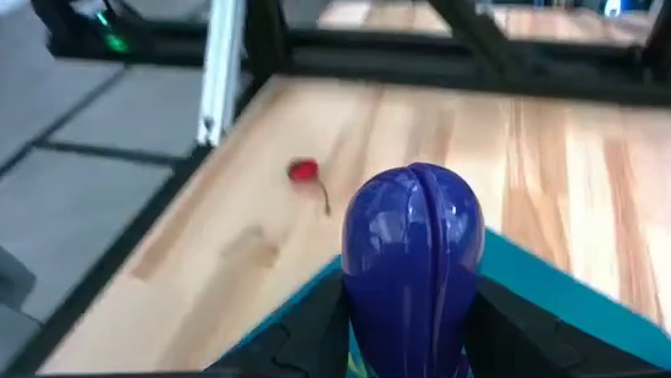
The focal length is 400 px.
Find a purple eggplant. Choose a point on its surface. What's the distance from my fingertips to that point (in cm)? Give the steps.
Where the fingertips would meet: pixel (414, 286), depth: about 10.9 cm
Purple eggplant: pixel (413, 275), depth: about 7.8 cm
Ahead = object depth - fingertip depth = 7.8 - 10.9 = -3.1 cm
Right of the fingertips: about -0.3 cm
Down from the fingertips: about -0.7 cm
Distance = sqrt(ahead^2 + right^2 + down^2) = sqrt((-3.1)^2 + (-0.3)^2 + (-0.7)^2) = 3.2 cm
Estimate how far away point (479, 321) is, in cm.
8.8
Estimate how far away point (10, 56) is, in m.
2.315
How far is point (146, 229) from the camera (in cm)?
27.3
